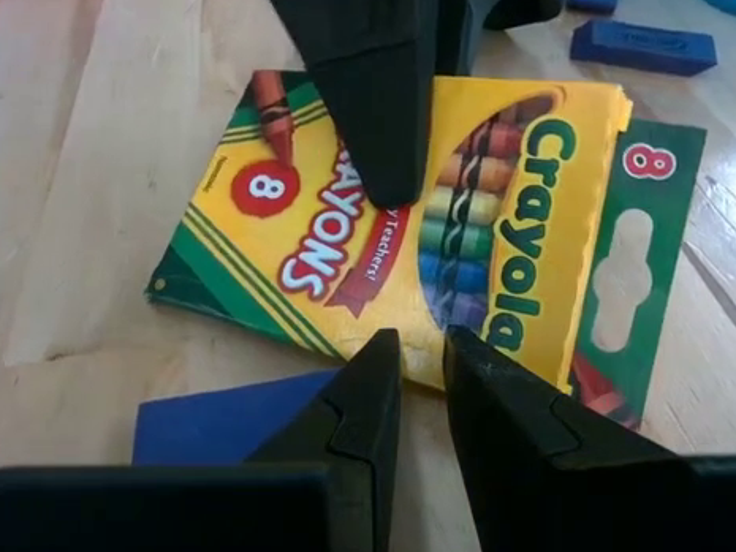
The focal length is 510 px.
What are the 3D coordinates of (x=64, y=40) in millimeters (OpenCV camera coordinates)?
(-100, -77, 170)

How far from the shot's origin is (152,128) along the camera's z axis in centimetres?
14.4

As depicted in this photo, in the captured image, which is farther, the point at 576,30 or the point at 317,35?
the point at 576,30

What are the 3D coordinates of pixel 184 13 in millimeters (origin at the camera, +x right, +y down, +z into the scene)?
(-64, -91, 179)

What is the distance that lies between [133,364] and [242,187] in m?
0.044

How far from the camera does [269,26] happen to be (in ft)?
0.572

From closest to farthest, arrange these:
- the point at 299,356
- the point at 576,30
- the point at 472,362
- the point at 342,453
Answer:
the point at 342,453, the point at 472,362, the point at 299,356, the point at 576,30

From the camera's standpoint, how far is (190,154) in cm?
13.9

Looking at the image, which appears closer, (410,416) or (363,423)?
(363,423)

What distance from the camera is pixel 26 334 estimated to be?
10.7 cm

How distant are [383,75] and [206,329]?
65 millimetres

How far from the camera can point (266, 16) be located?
0.584ft

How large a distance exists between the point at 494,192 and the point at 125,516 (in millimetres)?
88

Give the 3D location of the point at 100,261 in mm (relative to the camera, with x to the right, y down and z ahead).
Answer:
(-60, -3, 117)

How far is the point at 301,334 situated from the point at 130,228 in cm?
5.3

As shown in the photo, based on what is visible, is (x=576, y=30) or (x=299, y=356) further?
(x=576, y=30)

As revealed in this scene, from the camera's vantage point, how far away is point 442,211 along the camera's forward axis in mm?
108

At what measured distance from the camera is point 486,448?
80mm

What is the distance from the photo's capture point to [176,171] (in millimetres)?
135

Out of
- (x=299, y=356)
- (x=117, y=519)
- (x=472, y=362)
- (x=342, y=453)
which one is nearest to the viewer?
(x=117, y=519)

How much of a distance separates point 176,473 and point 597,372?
8.4 cm

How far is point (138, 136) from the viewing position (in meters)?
0.143

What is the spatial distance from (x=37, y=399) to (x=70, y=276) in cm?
2.8
